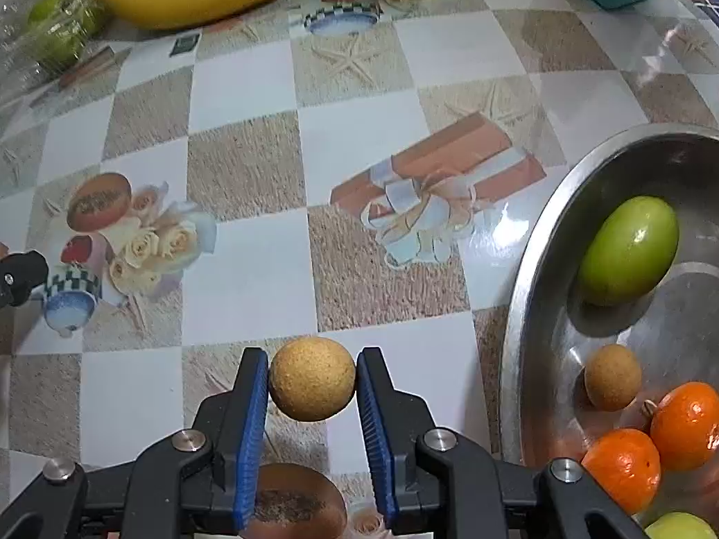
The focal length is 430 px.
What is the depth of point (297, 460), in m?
0.164
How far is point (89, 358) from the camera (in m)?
0.205
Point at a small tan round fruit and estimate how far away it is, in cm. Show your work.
Position in the image: (310, 370)
Edge pixels: (312, 336), (312, 421)
Span in pixels = 421 - 336 = 85 px
Actual span ~ 2.3 cm
Distance from the camera = focal length * actual span / span in pixels = 430 * 2.3 / 85 = 11.6 cm
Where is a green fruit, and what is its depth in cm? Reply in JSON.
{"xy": [634, 245], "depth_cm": 12.9}
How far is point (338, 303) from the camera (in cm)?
18.5
